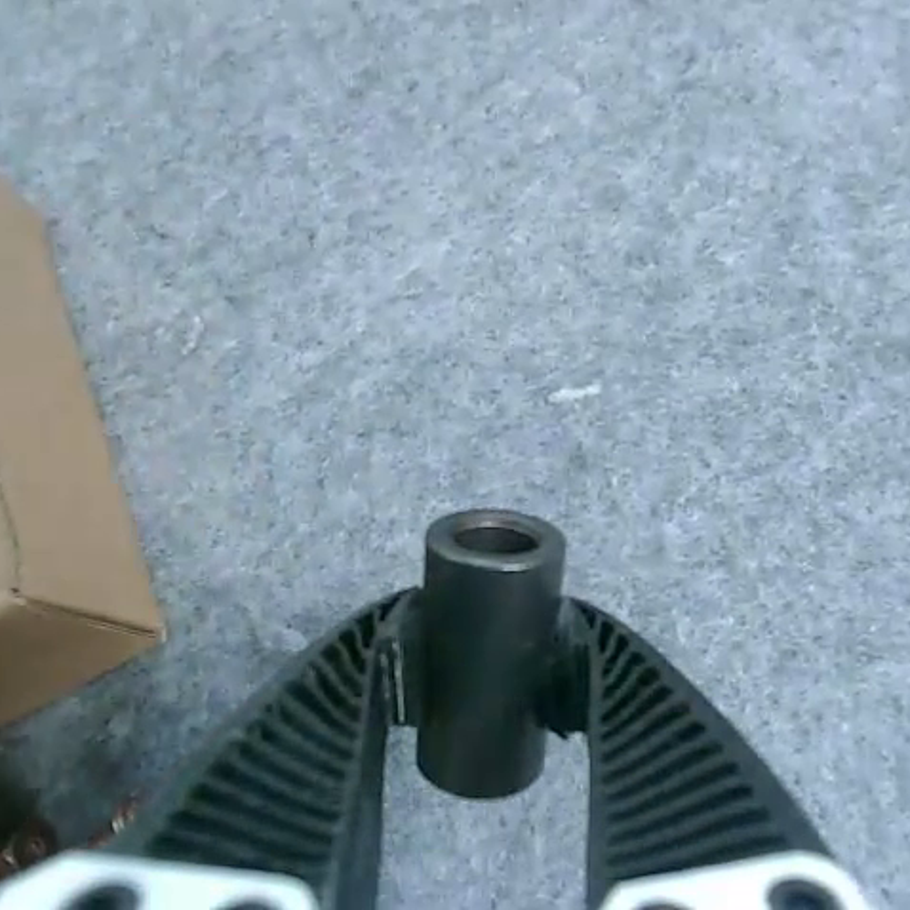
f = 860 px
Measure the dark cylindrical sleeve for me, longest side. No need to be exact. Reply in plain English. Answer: I'd guess 4 centimetres.
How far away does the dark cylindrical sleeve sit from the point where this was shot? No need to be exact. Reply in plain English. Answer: 12 centimetres, roughly.
